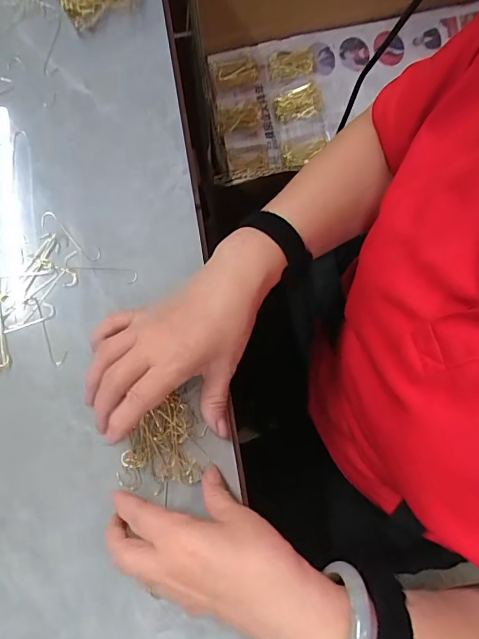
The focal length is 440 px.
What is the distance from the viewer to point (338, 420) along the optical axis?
441mm

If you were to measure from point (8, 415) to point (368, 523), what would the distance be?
1.243ft

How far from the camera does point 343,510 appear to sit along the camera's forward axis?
0.49 meters

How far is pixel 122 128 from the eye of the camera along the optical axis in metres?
0.40

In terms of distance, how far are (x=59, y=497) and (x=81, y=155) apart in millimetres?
292

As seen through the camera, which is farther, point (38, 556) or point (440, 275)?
point (38, 556)

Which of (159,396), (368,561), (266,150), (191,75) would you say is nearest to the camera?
(159,396)

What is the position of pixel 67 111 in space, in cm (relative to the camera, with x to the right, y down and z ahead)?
(-15.8, -19.2, 40.2)

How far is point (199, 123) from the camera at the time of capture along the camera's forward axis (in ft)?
2.01

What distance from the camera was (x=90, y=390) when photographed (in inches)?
12.96

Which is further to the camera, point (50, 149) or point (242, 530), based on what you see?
point (50, 149)

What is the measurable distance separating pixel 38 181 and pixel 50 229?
4.8cm

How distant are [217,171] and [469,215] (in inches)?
11.67

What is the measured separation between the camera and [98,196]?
0.39 meters

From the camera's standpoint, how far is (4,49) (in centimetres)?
41.7

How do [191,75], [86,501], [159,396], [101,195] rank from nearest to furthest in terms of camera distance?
[159,396], [86,501], [101,195], [191,75]

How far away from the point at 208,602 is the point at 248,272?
0.21 m

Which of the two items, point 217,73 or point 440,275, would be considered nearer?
point 440,275

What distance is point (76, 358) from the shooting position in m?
0.36

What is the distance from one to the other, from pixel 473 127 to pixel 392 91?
0.13 m

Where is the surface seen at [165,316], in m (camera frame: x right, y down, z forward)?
(-0.054, -0.002, 0.319)

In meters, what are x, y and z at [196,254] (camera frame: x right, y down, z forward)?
(-0.037, -0.056, 0.374)

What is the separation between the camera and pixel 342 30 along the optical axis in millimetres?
708
